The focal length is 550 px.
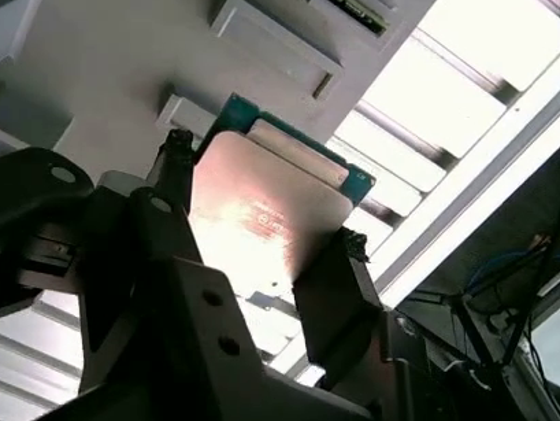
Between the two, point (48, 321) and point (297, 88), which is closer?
point (297, 88)

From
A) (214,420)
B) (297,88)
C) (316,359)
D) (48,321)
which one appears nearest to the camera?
(214,420)

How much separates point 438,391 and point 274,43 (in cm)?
16.9

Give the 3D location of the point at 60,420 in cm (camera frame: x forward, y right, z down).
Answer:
(6.2, -2.7, 2.6)

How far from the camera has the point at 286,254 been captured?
0.496ft

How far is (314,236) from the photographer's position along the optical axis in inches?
5.88

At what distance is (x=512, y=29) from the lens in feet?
0.837

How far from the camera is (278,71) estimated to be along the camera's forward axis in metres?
0.244

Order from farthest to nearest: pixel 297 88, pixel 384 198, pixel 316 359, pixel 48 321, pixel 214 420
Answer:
pixel 48 321
pixel 384 198
pixel 297 88
pixel 316 359
pixel 214 420

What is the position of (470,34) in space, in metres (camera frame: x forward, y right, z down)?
(0.254, 0.083, -0.076)

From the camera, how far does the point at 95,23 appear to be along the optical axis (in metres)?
0.231

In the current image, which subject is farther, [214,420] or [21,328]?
[21,328]

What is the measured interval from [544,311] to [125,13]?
1.284 metres

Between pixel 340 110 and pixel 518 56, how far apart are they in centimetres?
8.2

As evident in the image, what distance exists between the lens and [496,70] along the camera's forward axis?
26.4 centimetres

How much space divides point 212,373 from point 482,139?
242 mm

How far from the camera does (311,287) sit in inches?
5.91

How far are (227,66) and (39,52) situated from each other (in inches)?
3.31

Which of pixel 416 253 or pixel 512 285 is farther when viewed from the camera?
pixel 512 285

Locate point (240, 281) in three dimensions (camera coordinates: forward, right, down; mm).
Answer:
(153, -11, 20)

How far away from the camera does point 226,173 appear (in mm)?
138

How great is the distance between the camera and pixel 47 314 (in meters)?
0.316

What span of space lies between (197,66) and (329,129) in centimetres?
6.7
